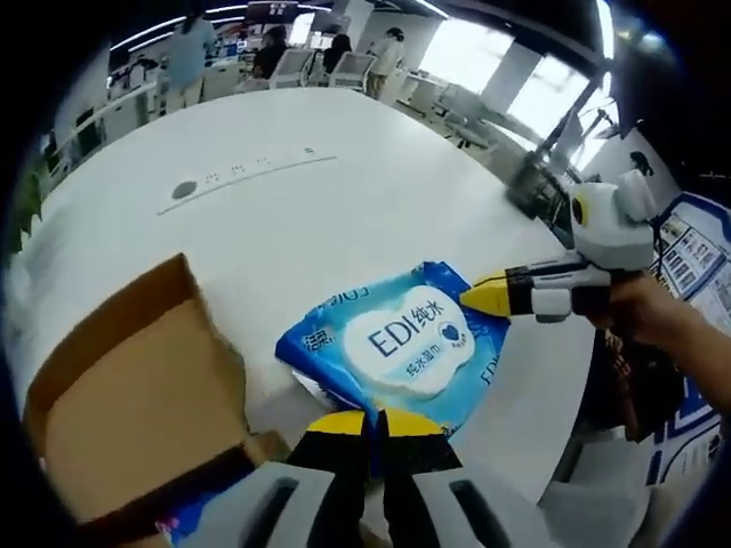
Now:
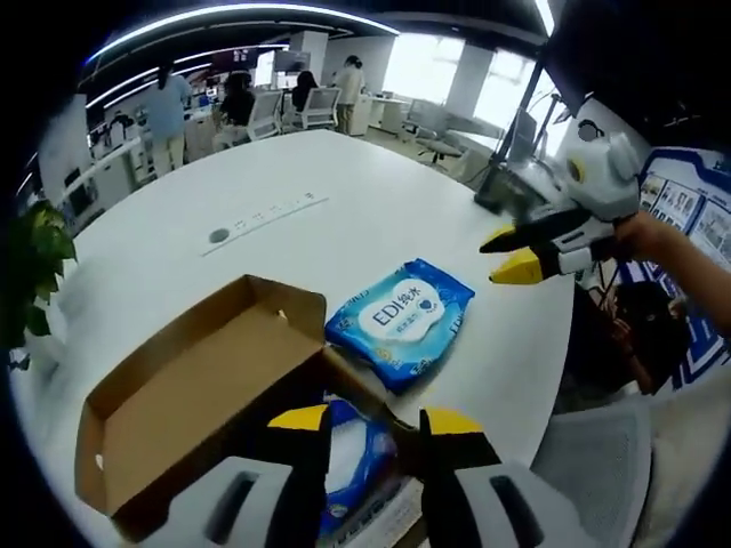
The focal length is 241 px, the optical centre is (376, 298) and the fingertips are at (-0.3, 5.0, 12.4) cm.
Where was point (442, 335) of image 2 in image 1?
[470, 385]
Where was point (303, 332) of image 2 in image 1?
[227, 397]
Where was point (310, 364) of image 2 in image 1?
[226, 459]
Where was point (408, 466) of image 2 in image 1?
out of view
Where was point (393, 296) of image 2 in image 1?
[404, 308]
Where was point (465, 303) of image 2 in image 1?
[501, 338]
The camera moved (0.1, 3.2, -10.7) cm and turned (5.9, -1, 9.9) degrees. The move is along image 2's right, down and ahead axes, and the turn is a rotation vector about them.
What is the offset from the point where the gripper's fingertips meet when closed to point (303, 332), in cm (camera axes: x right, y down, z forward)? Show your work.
Match in image 1: (227, 397)
Lens distortion: too large to triangulate
Estimated depth ≈ 19.9 cm
Right of the camera ≈ -6.3 cm
Down from the camera ≈ 3.0 cm
From the fingertips = (right, down, depth) - fingertips = (-6.3, 3.0, 19.9) - (-0.3, 5.0, 12.4) = (-6.0, -2.0, 7.5) cm
Is that point where the fingertips would close? no
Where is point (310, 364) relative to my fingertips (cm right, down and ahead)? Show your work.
Match in image 1: (226, 459)
Lens distortion: too large to triangulate
Estimated depth ≈ 17.4 cm
Right of the camera ≈ -5.1 cm
Down from the camera ≈ 5.1 cm
From the fingertips = (right, down, depth) - fingertips = (-5.1, 5.1, 17.4) - (-0.3, 5.0, 12.4) = (-4.8, 0.1, 5.0) cm
Is that point where the fingertips would close? no
